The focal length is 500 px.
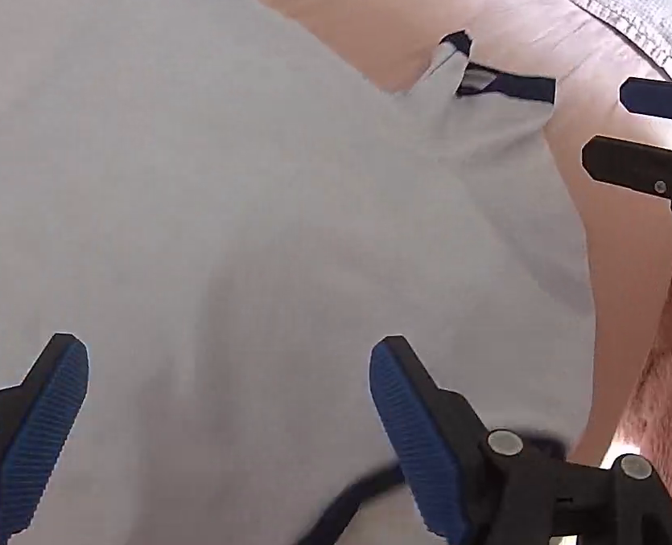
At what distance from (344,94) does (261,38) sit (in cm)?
5.7

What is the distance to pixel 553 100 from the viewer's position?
0.299m

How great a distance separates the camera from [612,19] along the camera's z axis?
1.375 ft

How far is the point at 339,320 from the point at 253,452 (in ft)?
0.185

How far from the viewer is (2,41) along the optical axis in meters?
0.180

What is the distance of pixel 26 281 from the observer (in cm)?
14.5

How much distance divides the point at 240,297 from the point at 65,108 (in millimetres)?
112

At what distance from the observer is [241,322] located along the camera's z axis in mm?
167

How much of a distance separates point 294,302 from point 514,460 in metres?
0.110

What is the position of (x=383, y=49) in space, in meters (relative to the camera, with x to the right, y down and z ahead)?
(0.032, -0.127, 0.267)

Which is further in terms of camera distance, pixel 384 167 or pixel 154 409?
pixel 384 167

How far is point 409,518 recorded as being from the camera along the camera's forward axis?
0.534 feet

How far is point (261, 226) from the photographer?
0.605 ft

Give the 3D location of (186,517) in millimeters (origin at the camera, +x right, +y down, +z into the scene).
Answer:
(-42, 78, 137)

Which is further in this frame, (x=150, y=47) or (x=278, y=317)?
(x=150, y=47)

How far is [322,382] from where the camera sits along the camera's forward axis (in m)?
0.169
